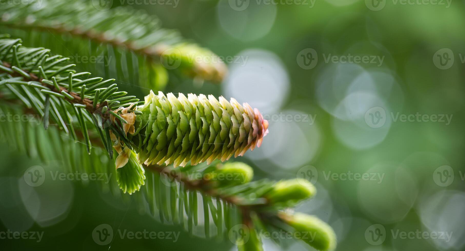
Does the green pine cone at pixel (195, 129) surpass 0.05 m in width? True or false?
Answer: false
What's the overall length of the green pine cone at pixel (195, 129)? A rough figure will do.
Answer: 0.05 m
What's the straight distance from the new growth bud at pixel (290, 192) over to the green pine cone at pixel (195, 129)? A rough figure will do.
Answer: 0.07 m
